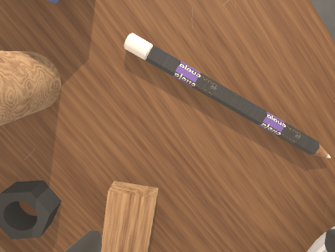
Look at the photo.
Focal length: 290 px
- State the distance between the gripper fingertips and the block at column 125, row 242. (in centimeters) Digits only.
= 10.5
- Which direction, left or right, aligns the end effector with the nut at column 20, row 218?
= left
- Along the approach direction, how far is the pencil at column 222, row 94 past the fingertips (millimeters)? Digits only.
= 81
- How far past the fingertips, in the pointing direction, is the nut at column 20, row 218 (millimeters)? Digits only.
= 81
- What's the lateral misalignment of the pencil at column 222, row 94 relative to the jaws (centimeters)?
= 1.2 right
